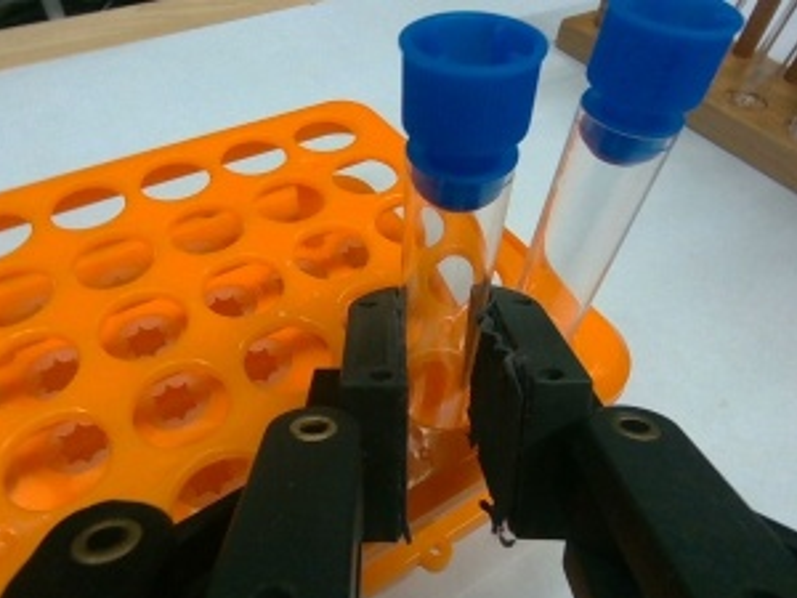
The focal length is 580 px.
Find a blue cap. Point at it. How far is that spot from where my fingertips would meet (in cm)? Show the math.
Where the fingertips would meet: pixel (434, 358), depth ≈ 11.4 cm
Blue cap: pixel (452, 126), depth ≈ 5.5 cm
Forward = object depth − fingertip depth = 5.5 − 11.4 = -5.9 cm
Right of the fingertips ≈ -0.3 cm
Down from the fingertips ≈ -2.6 cm
Straight-line distance = √(forward² + right² + down²) = √((-5.9)² + (-0.3)² + (-2.6)²) = 6.5 cm
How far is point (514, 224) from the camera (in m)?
0.22
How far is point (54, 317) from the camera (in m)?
0.12
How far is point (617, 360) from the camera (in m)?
0.11
